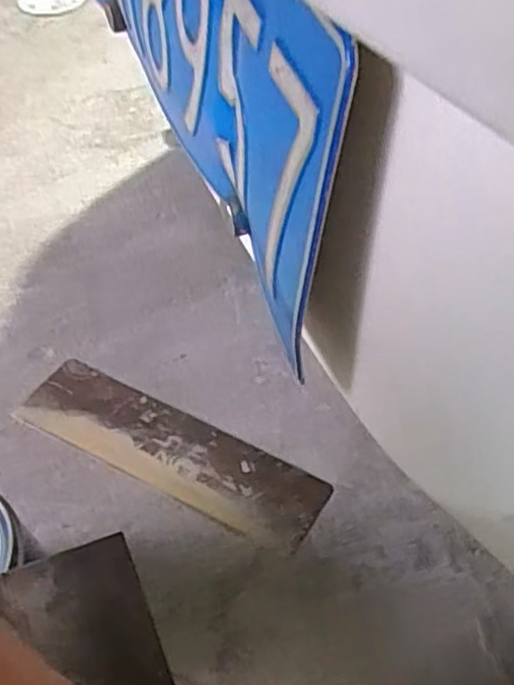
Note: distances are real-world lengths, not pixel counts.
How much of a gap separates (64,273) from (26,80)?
44.3cm

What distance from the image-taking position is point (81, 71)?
1223mm

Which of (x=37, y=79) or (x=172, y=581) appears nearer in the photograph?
(x=172, y=581)

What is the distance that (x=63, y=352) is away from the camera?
2.634 ft

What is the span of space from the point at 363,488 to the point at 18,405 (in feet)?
1.21

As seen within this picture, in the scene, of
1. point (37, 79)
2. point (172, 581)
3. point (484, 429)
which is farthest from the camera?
point (37, 79)

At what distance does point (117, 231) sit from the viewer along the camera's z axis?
0.95m

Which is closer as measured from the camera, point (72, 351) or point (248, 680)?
point (248, 680)

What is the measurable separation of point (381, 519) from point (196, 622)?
0.19 meters

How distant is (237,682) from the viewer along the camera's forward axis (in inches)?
21.68

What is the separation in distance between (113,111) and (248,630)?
84.7 centimetres

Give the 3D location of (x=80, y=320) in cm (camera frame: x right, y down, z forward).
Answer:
(-19.8, -2.0, 83.6)

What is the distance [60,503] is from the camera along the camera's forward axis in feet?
2.23

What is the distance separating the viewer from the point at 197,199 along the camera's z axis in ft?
3.16

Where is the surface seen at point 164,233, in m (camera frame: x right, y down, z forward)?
(-0.114, -0.136, 0.938)

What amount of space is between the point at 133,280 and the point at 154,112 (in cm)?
35.7

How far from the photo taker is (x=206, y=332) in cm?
81.4

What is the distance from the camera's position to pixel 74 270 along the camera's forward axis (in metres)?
0.89

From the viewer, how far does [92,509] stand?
0.67 metres

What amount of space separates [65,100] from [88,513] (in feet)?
2.36

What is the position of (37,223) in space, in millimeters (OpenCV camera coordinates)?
(-276, -147, 954)

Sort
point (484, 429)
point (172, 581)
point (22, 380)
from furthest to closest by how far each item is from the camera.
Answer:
point (22, 380) > point (172, 581) > point (484, 429)

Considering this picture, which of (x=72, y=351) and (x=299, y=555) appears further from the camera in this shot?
(x=72, y=351)
